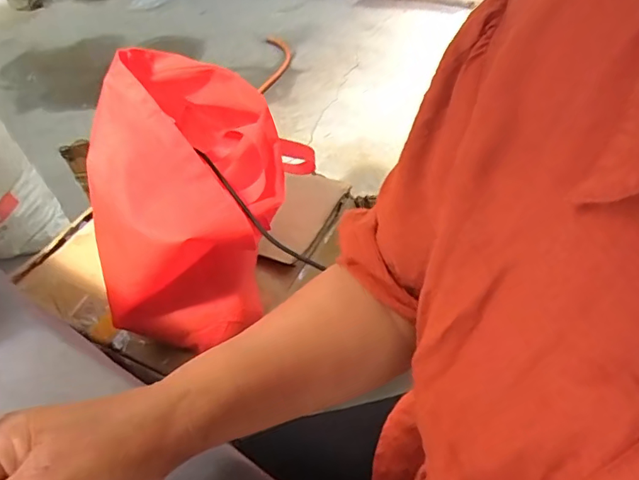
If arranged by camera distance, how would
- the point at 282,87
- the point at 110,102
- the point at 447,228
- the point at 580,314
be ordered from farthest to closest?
the point at 282,87, the point at 110,102, the point at 447,228, the point at 580,314

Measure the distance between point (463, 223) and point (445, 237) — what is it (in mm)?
15

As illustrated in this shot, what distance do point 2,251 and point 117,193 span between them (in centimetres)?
124.0

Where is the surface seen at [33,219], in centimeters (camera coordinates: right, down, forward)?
(-90.3, -6.5, 153.1)

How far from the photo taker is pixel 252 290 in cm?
64.2

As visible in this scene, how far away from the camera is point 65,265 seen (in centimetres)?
79.3

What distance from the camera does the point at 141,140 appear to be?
0.573m

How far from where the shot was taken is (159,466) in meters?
0.248

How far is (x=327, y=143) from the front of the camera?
1845mm

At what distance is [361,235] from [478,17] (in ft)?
0.503

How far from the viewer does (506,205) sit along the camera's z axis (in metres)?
0.225

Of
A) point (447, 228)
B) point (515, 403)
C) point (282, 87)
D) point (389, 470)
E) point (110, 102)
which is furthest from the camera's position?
point (282, 87)

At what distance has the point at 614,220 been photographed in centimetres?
18.4

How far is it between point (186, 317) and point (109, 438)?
390mm

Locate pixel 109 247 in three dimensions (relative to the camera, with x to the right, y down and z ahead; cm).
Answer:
(-23.6, 0.8, 54.6)

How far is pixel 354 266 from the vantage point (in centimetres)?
34.0

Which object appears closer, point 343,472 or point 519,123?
point 519,123

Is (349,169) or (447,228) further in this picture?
(349,169)

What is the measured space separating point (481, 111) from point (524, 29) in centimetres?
3.8

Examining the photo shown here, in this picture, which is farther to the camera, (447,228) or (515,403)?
(447,228)

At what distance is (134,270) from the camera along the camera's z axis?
547 mm

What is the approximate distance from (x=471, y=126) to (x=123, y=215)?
1.401 feet

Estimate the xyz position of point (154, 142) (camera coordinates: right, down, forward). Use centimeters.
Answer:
(-19.6, -11.6, 57.7)
